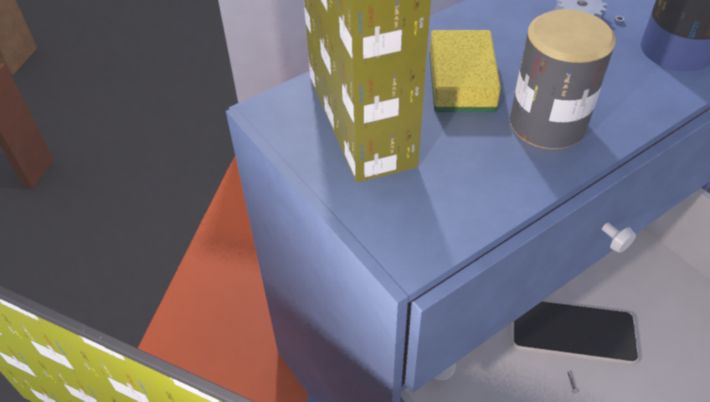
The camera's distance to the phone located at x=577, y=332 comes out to 87.3 cm.
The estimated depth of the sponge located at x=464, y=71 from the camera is 67.3 cm.
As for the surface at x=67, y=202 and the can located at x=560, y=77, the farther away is the surface at x=67, y=202.
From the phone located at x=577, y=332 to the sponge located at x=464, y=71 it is 40.1 cm.
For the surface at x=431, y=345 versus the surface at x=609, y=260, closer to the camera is the surface at x=431, y=345.
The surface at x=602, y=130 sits 66.1 cm from the camera.
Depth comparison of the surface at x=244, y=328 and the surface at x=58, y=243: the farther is the surface at x=58, y=243.
